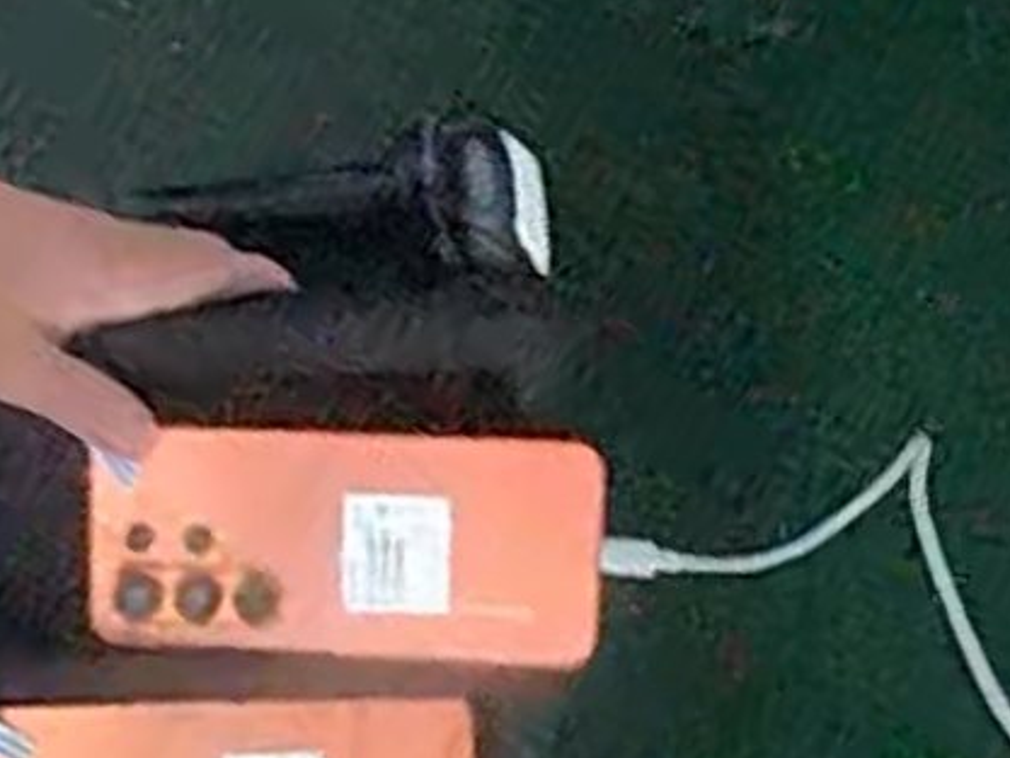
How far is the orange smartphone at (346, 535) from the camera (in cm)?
57.2
